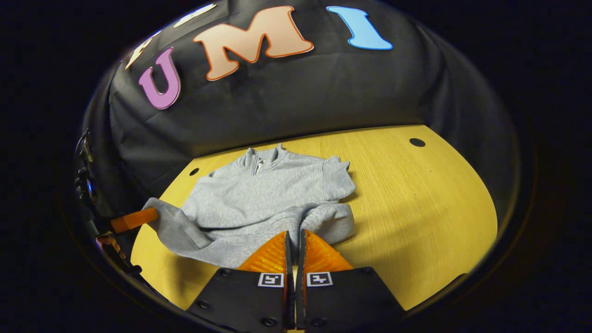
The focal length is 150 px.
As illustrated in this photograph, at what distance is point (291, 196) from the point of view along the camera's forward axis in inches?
10.69

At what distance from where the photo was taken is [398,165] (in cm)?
29.1

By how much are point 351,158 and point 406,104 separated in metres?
0.325

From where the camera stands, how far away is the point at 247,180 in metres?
0.341

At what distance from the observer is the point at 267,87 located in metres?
0.381

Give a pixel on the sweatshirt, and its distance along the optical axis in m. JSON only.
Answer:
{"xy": [259, 203], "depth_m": 0.272}

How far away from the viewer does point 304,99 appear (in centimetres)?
40.2

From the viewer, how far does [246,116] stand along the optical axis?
17.67 inches

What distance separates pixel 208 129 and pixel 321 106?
0.426m

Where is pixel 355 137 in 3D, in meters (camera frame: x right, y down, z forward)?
(0.187, -0.119, 0.432)

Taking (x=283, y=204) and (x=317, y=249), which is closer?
(x=317, y=249)

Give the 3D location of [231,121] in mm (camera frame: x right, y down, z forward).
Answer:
(-230, -196, 462)

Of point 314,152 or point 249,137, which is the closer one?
point 314,152

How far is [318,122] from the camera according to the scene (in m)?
0.452

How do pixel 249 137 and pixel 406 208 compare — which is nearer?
pixel 406 208

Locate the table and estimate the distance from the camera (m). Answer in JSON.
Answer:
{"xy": [416, 208], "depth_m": 0.198}

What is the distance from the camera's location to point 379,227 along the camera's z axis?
200mm

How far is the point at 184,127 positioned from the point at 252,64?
39.7 centimetres

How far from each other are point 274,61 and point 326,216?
461mm
